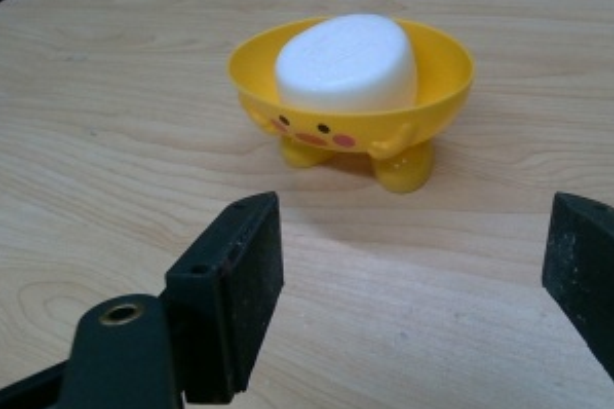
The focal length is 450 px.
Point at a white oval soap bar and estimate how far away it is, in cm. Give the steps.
Location: (346, 60)
Endpoints: (276, 63), (413, 63)
Size in pixels = 413 - 276 = 137 px
Physical size ≈ 6.2 cm
Depth = focal length · physical size / size in pixels = 450 · 6.2 / 137 = 20.4 cm
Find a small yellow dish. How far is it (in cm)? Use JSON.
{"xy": [352, 126], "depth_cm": 18.5}
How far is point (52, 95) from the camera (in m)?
0.355
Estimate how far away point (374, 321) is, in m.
0.184
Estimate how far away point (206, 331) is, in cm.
7.0
